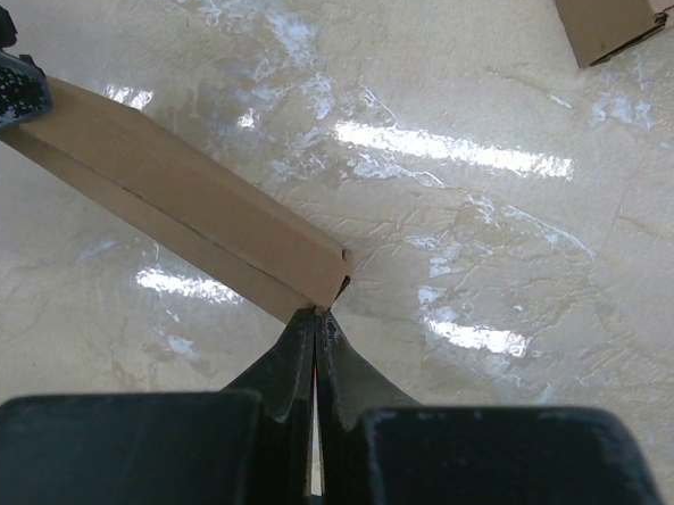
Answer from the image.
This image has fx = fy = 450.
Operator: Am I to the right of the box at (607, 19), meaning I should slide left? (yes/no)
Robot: no
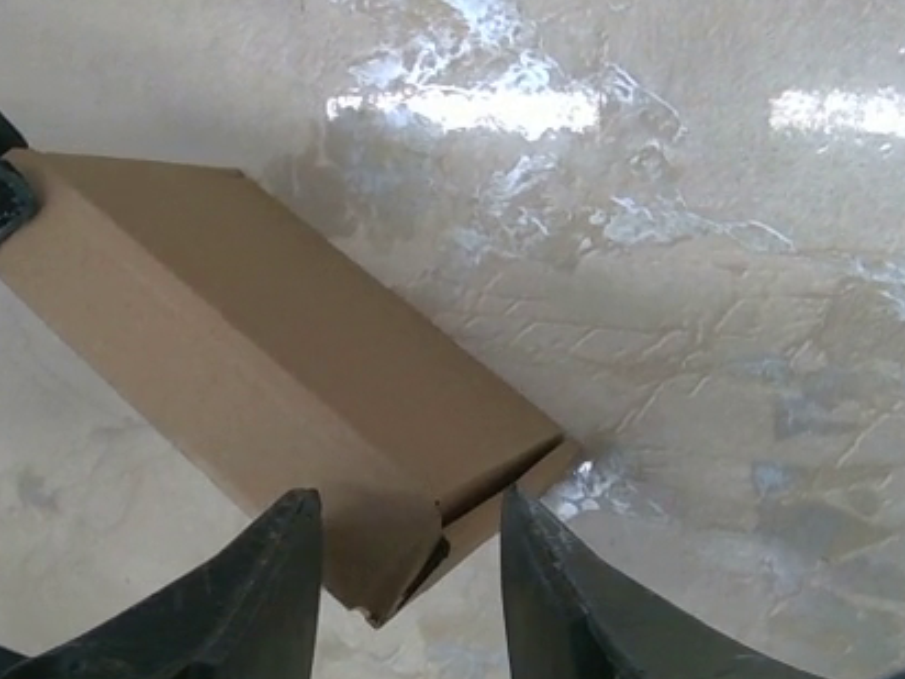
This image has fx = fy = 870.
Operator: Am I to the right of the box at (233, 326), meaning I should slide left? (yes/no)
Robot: yes
